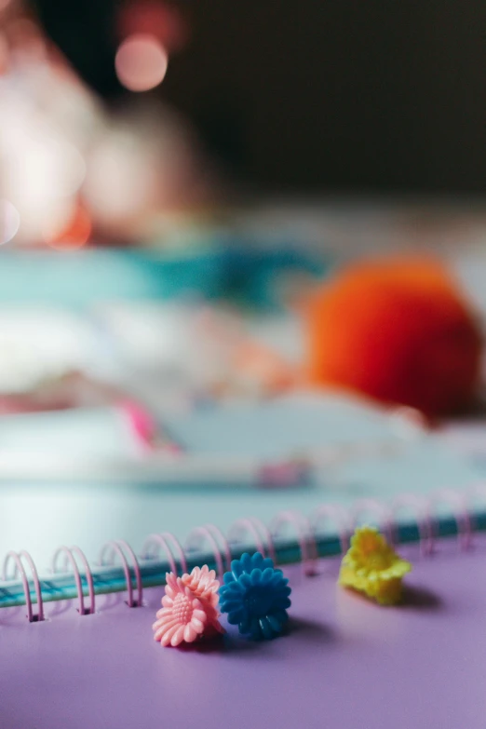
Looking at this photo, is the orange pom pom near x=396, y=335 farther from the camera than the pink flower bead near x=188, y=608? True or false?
True.

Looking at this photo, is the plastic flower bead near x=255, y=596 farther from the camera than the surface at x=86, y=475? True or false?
False.

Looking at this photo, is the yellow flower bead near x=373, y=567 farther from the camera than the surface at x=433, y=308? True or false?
False.

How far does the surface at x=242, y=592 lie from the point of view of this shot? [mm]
~187 mm.

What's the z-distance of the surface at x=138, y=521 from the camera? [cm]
~23.2 cm.

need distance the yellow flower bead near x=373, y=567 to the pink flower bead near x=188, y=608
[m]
~0.034 m.

